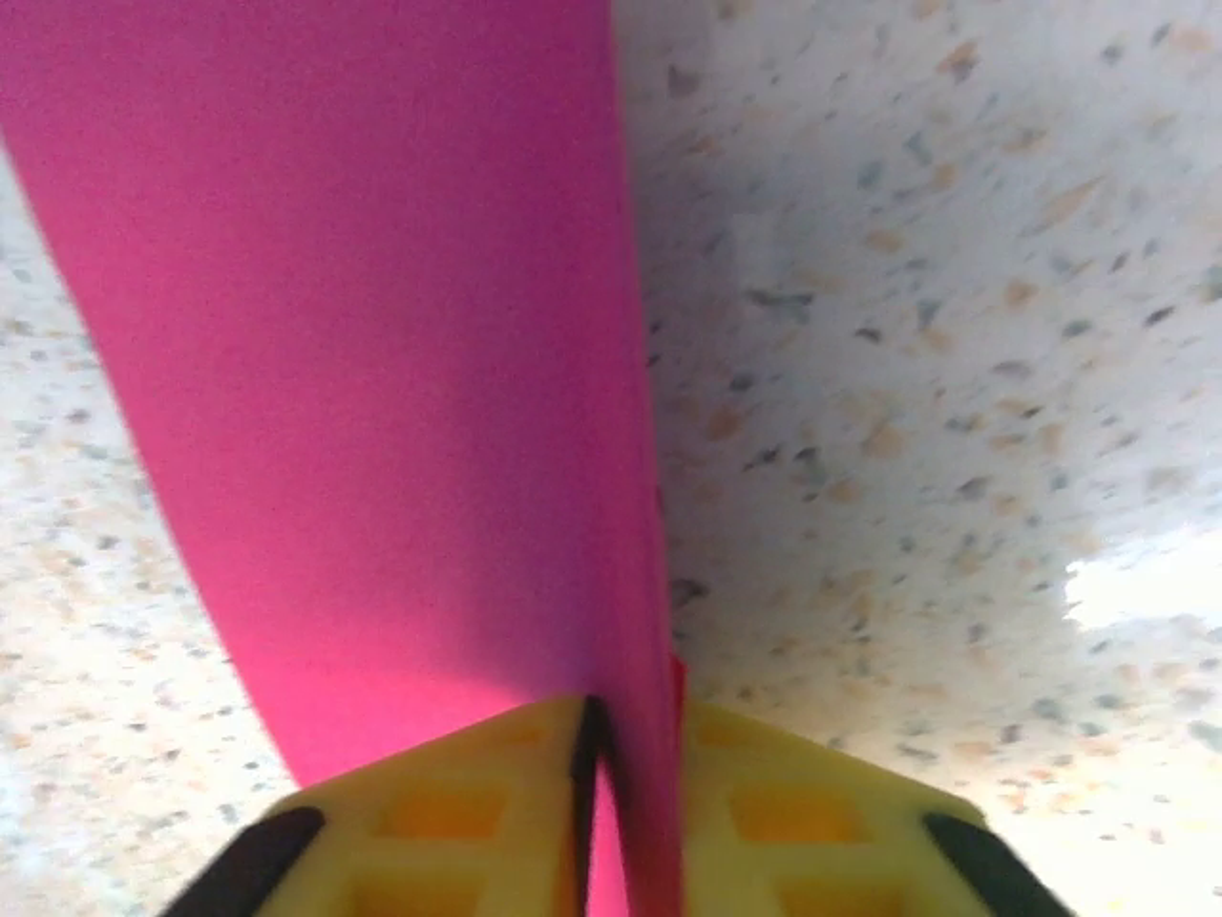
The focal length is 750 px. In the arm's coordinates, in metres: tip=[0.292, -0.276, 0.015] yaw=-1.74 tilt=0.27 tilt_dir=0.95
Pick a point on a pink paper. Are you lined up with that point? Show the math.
Pink paper: at (337, 220)
Going straight down, the gripper lands at: (621, 730)
Error right in the picture ~ -0.034 m
Error up in the picture ~ 0.060 m
Picture right, in the arm's axes = (cos(yaw), sin(yaw)) = (cos(-1.74), sin(-1.74)) = (-0.168, -0.986)
Picture up, in the arm's axes = (-sin(yaw), cos(yaw)) = (0.986, -0.168)
Move = error right * picture right + error up * picture up = -0.034 * (-0.168, -0.986) + 0.060 * (0.986, -0.168) = (0.065, 0.023) m
Target = tip + move = (0.292, -0.276) + (0.065, 0.023) = (0.357, -0.253) m
Length of the move = sqrt(0.065**2 + 0.023**2) = 0.069 m
Lined up (within 0.02 m)? 0.069 >= 0.02, so no
